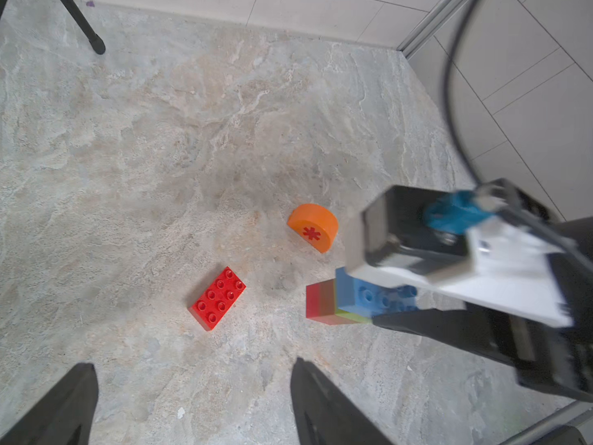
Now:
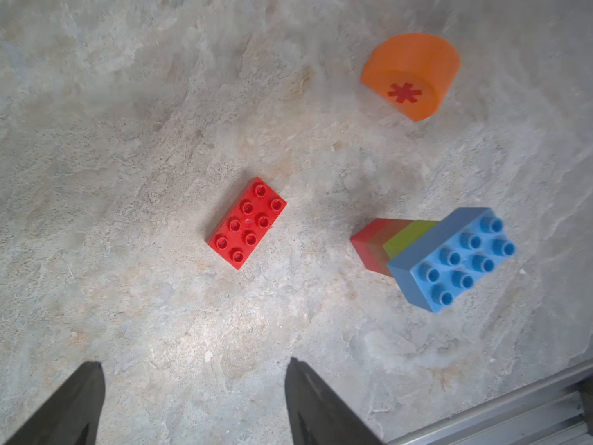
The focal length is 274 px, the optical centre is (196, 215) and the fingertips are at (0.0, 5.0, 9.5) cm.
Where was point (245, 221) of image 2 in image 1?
[218, 293]
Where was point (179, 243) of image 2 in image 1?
[168, 308]
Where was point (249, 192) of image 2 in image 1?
[221, 274]
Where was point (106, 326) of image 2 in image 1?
[99, 370]
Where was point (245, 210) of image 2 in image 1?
[219, 285]
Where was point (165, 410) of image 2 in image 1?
out of view
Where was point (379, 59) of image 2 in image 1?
[296, 214]
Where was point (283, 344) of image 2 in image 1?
[243, 409]
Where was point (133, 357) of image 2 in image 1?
[115, 405]
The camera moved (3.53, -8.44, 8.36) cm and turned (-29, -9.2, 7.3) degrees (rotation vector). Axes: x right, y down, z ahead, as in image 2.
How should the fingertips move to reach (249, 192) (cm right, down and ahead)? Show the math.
Match in image 1: (221, 274)
Lens distortion: small, but non-square pixels can throw off triangulation
Depth ≈ 20.9 cm
Right of the camera = (x − centre x) × depth / focal length = (249 − 196) × 20.9 / 274 = 4.0 cm
Down from the camera = (y − centre y) × depth / focal length = (192 − 215) × 20.9 / 274 = -1.8 cm
Offset = (right, down, depth) − fingertips = (4.0, -1.8, 20.9) − (0.0, 5.0, 9.5) = (4.0, -6.8, 11.4) cm
Would the fingertips close on that exact spot? no
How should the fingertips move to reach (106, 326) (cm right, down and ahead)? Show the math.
Match in image 1: (99, 370)
Lens distortion: small
Without the rotation = (99, 370) rotated by (29, 9.2, -7.3) degrees = (165, 221)
Disparity in y = 221 − 326 = -105 px
Pixels from centre = 221 − 215 = 6 px
Depth = (focal length × move down − pixels from centre × move ahead) / disparity = (274 × (-8.44) − 6 × 8.36) / (-105) = (-2312.56 − 50.16) / (-105) = -2362.72 / (-105) = 22.5 cm
Right of the camera ≈ -7.4 cm
Down from the camera ≈ 8.5 cm
Offset = (right, down, depth) − fingertips = (-7.4, 8.5, 22.5) − (0.0, 5.0, 9.5) = (-7.4, 3.5, 13.0) cm
Would the fingertips close on that exact spot? no
